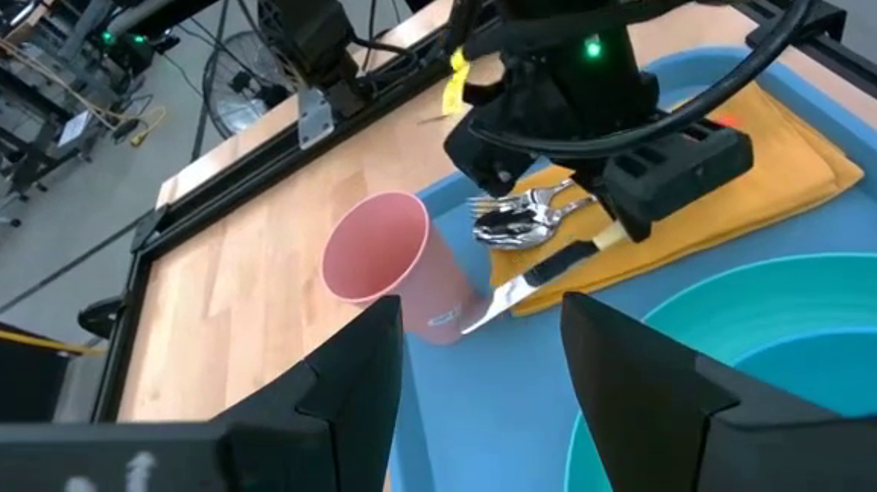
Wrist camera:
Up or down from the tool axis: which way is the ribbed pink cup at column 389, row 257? Go down.
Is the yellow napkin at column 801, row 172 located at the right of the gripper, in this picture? yes
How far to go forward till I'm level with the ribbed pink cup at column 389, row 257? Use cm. The ribbed pink cup at column 389, row 257: 22.7 centimeters.
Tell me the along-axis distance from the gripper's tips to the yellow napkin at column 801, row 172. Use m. 0.195 meters in the pointing direction.
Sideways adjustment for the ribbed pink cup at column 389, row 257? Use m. 0.042 meters left, approximately.
